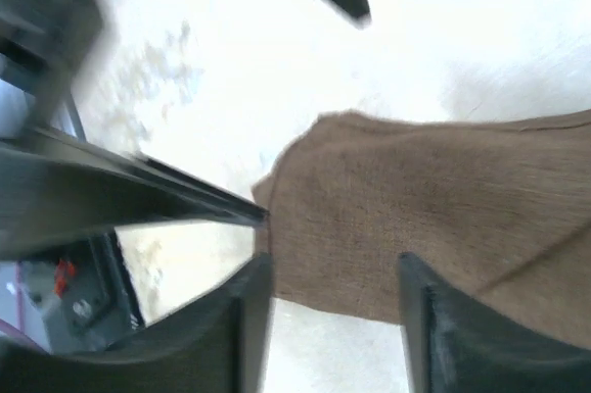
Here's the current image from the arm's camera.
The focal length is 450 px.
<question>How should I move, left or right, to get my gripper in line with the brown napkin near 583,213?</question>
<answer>Right.</answer>
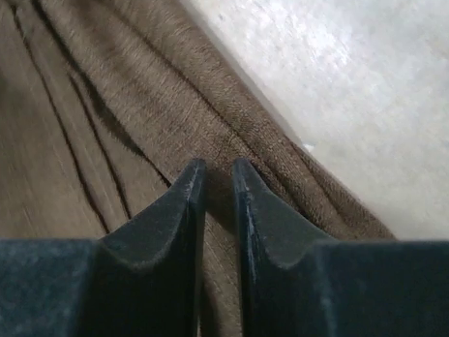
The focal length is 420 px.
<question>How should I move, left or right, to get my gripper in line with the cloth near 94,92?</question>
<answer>Left.</answer>
